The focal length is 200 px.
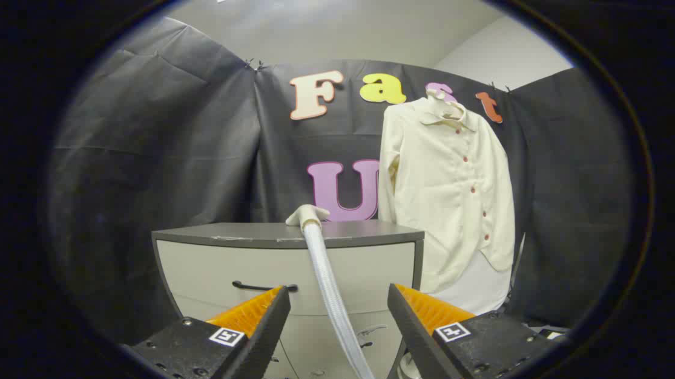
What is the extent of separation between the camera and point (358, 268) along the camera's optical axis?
28.1 cm

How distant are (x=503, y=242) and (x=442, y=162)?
1.050 feet

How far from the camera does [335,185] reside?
0.819 m

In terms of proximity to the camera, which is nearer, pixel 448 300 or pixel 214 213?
pixel 448 300

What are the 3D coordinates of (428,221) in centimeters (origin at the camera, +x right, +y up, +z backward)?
(20.9, -8.1, -41.7)

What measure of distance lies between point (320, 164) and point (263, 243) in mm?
577

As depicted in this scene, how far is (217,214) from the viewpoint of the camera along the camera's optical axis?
0.582m

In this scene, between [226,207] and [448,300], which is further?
[226,207]

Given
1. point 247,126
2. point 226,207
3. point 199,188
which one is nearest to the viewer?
point 199,188

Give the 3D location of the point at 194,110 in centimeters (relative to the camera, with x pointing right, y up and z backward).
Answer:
(-52.7, 35.1, -53.7)

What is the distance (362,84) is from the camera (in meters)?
0.848

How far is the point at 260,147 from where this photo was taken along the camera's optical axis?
2.479 feet

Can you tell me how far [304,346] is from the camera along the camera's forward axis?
0.855 ft

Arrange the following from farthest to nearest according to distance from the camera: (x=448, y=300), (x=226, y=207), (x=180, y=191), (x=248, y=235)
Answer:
(x=226, y=207), (x=180, y=191), (x=448, y=300), (x=248, y=235)

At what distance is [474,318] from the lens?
0.196 feet

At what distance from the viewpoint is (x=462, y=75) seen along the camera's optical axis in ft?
2.951

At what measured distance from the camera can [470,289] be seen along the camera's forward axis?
1.171 ft

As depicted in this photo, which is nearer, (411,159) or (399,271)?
(399,271)

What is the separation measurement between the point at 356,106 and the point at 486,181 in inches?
25.46

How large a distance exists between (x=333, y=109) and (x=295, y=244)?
2.441ft

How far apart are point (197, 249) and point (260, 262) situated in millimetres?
131

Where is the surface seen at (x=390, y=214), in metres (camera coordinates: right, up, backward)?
(0.132, -0.069, -0.474)

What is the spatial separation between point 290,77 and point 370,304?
1083mm
